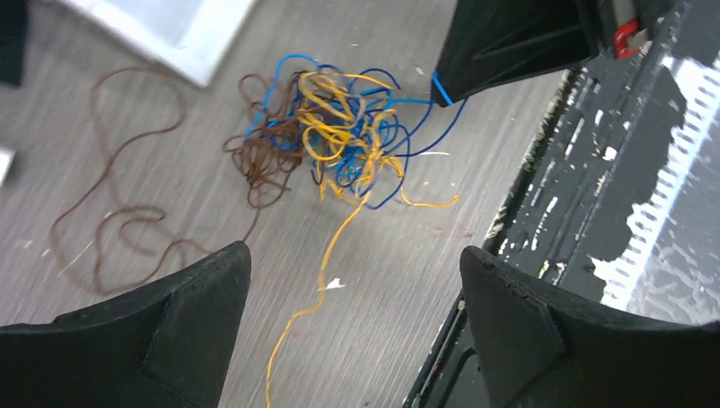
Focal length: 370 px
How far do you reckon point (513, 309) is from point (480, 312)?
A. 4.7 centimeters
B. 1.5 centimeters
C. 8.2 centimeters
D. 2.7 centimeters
D
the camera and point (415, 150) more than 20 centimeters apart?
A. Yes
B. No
A
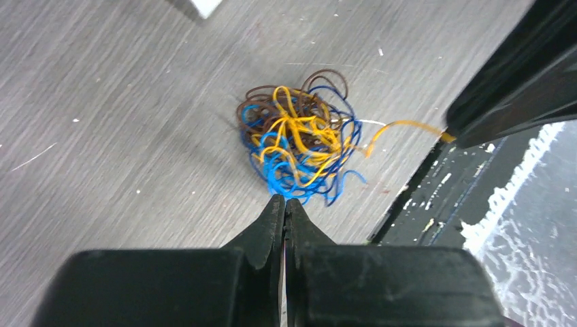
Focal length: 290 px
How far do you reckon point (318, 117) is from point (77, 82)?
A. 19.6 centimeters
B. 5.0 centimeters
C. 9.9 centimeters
A
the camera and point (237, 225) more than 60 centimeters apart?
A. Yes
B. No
B
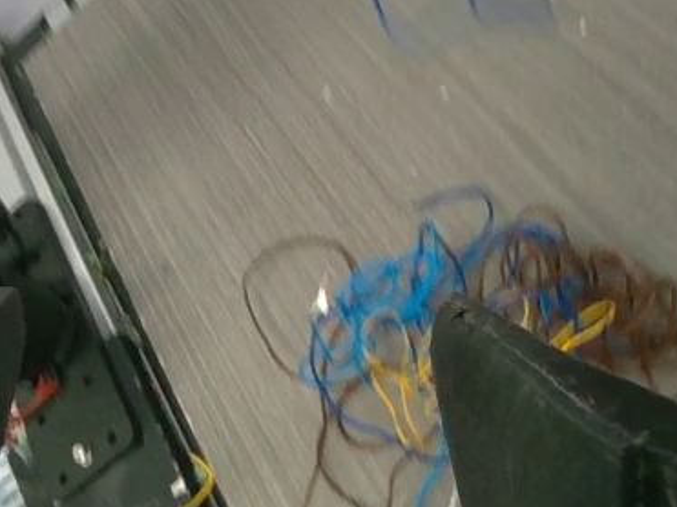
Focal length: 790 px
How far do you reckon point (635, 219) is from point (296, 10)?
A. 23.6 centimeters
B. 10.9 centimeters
A
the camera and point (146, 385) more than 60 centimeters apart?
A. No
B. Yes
A
